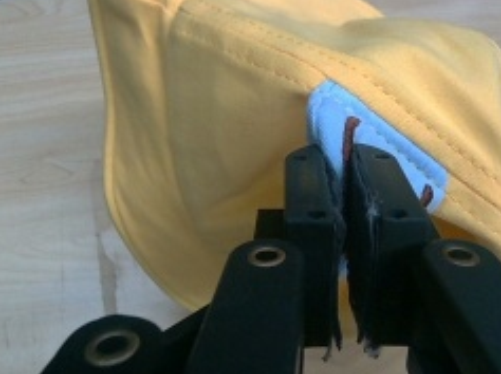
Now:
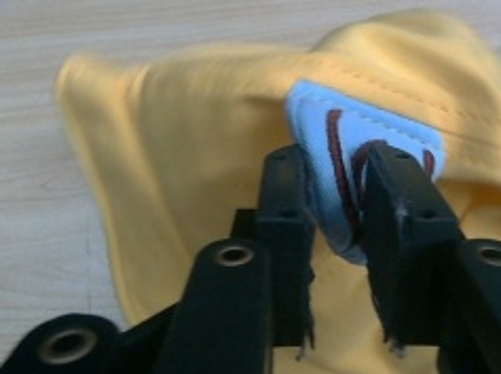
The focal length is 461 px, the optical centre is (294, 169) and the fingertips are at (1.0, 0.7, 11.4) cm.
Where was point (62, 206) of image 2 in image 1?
[39, 196]
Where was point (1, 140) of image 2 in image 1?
out of view
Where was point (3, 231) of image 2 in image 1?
out of view
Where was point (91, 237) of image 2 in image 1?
[66, 221]
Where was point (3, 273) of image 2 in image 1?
out of view
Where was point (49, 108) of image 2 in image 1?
[29, 115]
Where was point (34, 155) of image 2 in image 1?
[15, 154]
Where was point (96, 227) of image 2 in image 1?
[72, 212]
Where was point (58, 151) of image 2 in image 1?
[37, 151]
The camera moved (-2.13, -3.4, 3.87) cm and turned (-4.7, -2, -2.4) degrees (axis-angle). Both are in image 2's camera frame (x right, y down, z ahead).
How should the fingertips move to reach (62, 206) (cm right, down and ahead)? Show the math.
In image 1: (39, 196)
Lens distortion: small
With the camera's turn undone = (39, 196) rotated by (4.7, 2, 2.4) degrees = (60, 148)
Shift in y = 148 - 206 = -58 px
Pixels from centre = 148 - 169 = -21 px
Depth = (focal length * move down - pixels from centre * move ahead) / shift = (461 * (-3.4) - (-21) * 3.87) / (-58) = (-1567.4 - (-81.27)) / (-58) = -1486.13 / (-58) = 25.6 cm
Right of the camera = (x - centre x) * depth / focal length = (62 - 294) * 25.6 / 461 = -12.9 cm
Down from the camera = (y - centre y) * depth / focal length = (206 - 169) * 25.6 / 461 = 2.1 cm
From the fingertips = (right, down, depth) - fingertips = (-12.9, 2.1, 25.6) - (1.0, 0.7, 11.4) = (-13.9, 1.4, 14.2) cm
Would closing now pinch that exact spot? no
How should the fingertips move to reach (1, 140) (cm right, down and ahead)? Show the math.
In image 1: out of view, so can't triangulate
Estimated depth ≈ 27.4 cm
Right of the camera ≈ -17.6 cm
Down from the camera ≈ -1.8 cm
From the fingertips = (right, down, depth) - fingertips = (-17.6, -1.8, 27.4) - (1.0, 0.7, 11.4) = (-18.6, -2.5, 16.0) cm
Would closing now pinch that exact spot? no
